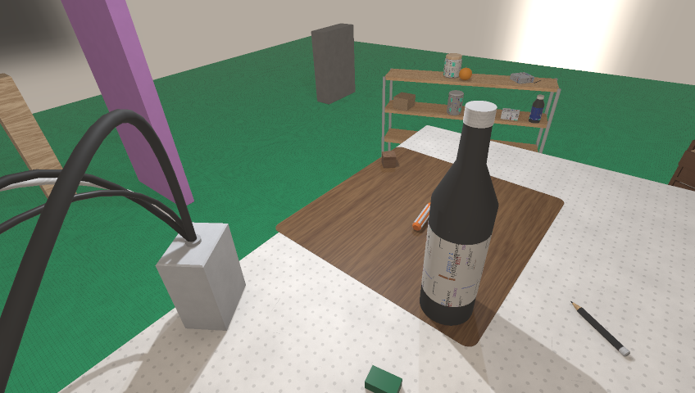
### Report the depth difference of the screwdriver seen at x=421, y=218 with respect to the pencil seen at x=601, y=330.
Relative to the pencil seen at x=601, y=330, the screwdriver seen at x=421, y=218 is further back by 19.1 centimeters.

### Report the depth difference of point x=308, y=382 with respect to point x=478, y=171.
Relative to point x=478, y=171, point x=308, y=382 is further back by 5.9 centimeters.

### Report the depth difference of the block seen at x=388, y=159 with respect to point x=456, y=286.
Relative to point x=456, y=286, the block seen at x=388, y=159 is further back by 38.7 centimeters.

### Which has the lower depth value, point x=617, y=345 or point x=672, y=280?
Depth-wise, of point x=617, y=345 and point x=672, y=280, the nearer is point x=617, y=345.

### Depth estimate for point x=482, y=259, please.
The camera is separated from point x=482, y=259 by 44.2 centimeters.

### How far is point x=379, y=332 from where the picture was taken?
Point x=379, y=332 is at a depth of 49.9 centimeters.

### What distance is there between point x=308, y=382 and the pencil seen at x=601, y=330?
The pencil seen at x=601, y=330 lies at a distance from point x=308, y=382 of about 38.7 centimeters.

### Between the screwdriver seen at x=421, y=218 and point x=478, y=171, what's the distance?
The vector from the screwdriver seen at x=421, y=218 to point x=478, y=171 has a length of 29.2 centimeters.

